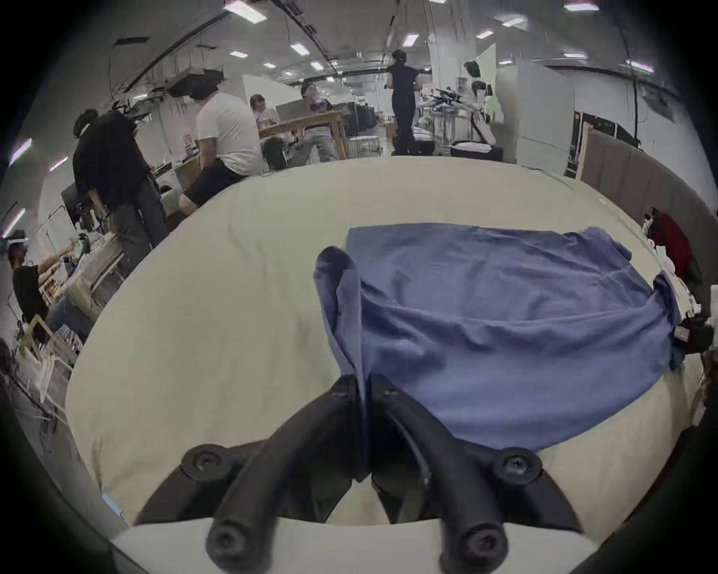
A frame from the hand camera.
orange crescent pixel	orange crescent not visible
blue cloth (x, y)	505,309
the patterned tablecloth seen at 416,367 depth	can't see any patterned tablecloth
